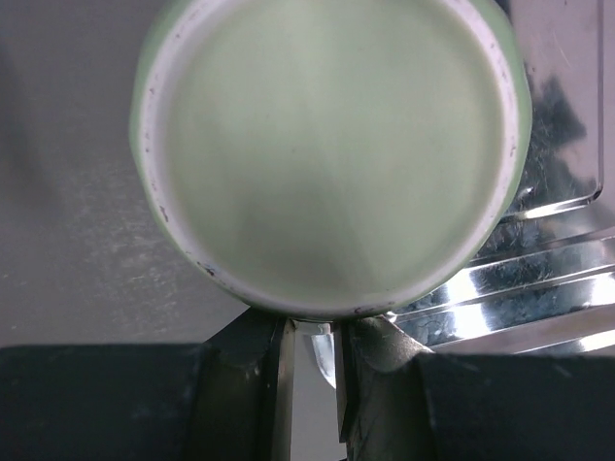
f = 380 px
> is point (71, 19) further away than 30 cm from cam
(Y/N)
N.
